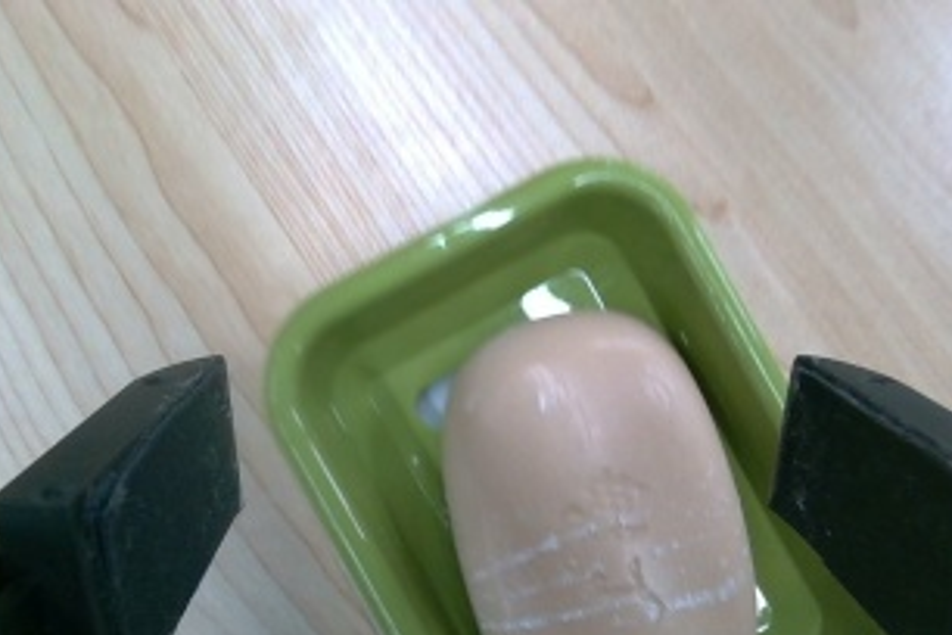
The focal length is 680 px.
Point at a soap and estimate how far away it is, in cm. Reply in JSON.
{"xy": [586, 471], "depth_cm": 12.7}
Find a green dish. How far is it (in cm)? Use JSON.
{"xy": [586, 241], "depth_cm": 15.1}
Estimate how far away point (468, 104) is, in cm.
17.0
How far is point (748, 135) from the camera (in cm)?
17.2
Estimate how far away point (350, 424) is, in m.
0.150
